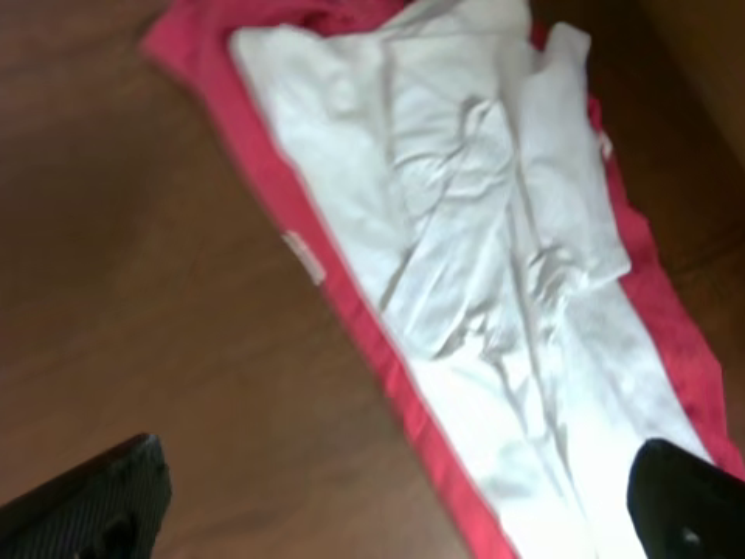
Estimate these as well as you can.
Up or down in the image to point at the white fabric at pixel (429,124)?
up
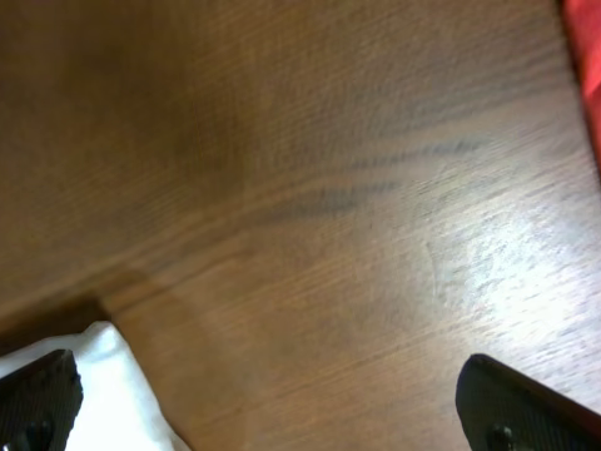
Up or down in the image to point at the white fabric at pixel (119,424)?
down
